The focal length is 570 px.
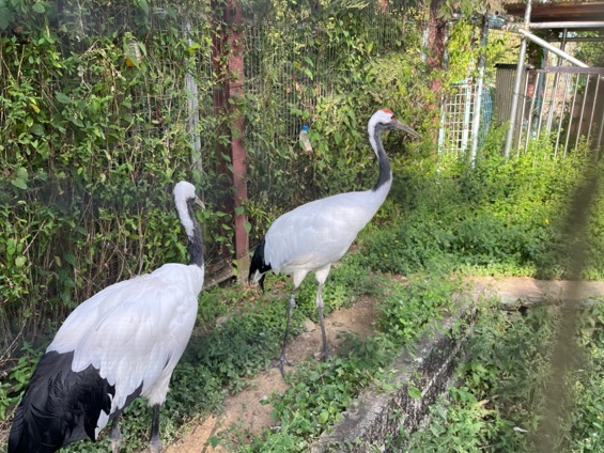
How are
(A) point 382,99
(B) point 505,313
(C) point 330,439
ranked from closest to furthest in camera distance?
(C) point 330,439
(B) point 505,313
(A) point 382,99

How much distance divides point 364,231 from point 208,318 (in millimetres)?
2259

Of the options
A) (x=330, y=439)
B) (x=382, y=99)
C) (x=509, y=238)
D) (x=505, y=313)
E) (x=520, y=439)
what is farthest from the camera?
(x=382, y=99)

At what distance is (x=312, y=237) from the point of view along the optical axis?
3.79 metres

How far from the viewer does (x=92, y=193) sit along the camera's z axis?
3.38 metres

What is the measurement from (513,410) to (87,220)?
2840 mm

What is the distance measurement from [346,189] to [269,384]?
116 inches

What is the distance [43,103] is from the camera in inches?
120

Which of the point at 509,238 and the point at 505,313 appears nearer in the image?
the point at 505,313

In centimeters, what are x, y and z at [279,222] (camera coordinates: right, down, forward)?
(-16, -3, 401)

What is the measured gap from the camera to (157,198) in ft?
12.4

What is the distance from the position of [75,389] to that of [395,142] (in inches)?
196

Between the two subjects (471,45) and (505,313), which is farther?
(471,45)

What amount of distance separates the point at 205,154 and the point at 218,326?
52.4 inches

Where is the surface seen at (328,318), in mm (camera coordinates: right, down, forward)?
(206, 714, 4381)

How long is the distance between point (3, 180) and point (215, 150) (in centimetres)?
178

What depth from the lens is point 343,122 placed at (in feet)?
19.6

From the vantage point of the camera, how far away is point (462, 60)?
6.81m

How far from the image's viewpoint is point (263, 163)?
5.04 meters

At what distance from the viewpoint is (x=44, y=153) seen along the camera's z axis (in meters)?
3.03

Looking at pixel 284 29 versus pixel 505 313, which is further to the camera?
pixel 284 29

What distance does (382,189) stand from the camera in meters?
3.91

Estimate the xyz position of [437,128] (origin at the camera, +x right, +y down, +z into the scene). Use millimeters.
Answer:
(1613, -1162, 6828)
